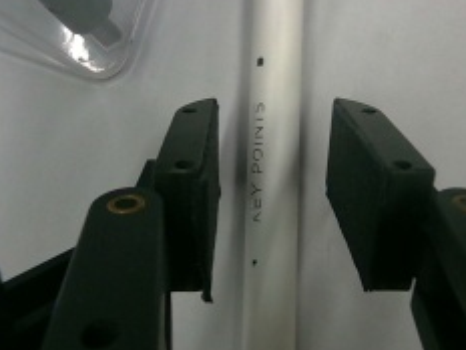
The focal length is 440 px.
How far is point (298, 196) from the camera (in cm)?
11.0
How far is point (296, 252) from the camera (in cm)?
10.9
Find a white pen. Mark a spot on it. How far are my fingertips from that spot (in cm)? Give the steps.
Where the fingertips would meet: at (283, 162), depth: about 11.2 cm
White pen: at (274, 115), depth: about 10.6 cm
Forward = object depth - fingertip depth = 10.6 - 11.2 = -0.6 cm
Right of the fingertips: about -0.3 cm
Down from the fingertips: about -1.2 cm
Total distance = sqrt(forward^2 + right^2 + down^2) = sqrt((-0.6)^2 + (-0.3)^2 + (-1.2)^2) = 1.4 cm
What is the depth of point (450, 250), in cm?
6.5
